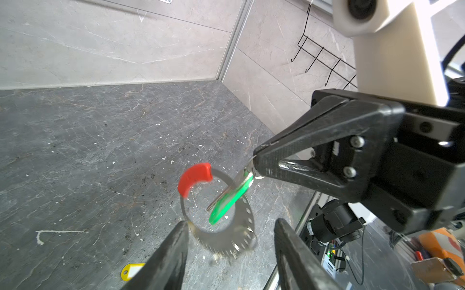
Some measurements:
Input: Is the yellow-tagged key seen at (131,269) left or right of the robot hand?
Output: left
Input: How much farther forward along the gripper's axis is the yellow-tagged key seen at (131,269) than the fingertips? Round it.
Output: 0.10 metres
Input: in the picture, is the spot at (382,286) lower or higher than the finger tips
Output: lower
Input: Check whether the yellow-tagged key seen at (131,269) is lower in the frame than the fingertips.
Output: yes
